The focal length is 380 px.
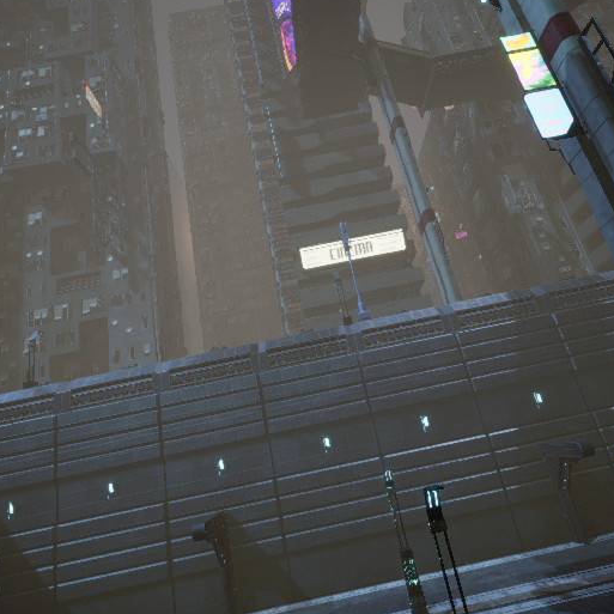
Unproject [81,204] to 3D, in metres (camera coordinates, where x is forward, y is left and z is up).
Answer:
(46.18, 26.03, 11.80)

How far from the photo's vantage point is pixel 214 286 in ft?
223

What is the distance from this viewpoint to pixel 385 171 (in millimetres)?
41014

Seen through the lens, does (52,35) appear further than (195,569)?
Yes

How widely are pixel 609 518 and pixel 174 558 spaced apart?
75.0ft

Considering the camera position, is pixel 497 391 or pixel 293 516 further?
pixel 497 391

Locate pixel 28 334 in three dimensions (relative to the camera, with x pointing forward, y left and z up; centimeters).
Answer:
(4003, 2840, -294)

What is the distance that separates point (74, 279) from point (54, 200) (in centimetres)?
1044

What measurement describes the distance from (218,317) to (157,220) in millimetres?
20327

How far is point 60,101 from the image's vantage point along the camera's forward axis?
154ft

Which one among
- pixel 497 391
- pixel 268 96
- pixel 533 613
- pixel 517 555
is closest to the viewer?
pixel 533 613

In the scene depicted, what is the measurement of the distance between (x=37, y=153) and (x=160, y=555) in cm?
4459

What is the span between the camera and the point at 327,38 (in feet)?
117

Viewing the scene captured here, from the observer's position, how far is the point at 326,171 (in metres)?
42.5

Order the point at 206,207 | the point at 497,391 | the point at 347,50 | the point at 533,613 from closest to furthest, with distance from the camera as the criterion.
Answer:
the point at 533,613
the point at 497,391
the point at 347,50
the point at 206,207

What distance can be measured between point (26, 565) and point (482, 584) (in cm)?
2274

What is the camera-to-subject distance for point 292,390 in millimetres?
22077

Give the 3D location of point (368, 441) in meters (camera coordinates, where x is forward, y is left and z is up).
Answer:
(21.03, -3.46, -7.58)

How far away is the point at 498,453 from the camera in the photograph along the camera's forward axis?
2013 cm

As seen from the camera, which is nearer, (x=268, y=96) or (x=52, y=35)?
(x=268, y=96)

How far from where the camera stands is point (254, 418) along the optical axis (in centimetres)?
2168

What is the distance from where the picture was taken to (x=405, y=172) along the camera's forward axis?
1249 inches

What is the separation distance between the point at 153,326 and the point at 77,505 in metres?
21.1
